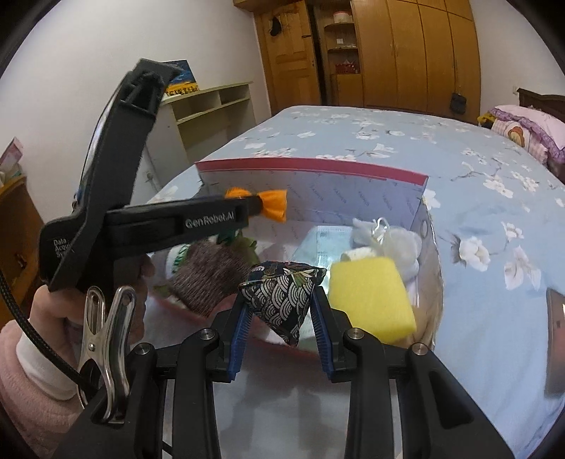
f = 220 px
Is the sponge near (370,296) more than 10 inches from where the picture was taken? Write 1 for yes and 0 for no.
0
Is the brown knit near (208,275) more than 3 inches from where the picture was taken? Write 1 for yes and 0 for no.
1
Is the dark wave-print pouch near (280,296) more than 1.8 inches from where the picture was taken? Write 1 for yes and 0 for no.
1
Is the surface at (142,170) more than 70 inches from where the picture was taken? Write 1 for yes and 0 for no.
0
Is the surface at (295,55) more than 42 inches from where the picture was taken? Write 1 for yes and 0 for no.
1
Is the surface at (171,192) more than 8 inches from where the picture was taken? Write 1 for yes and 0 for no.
1
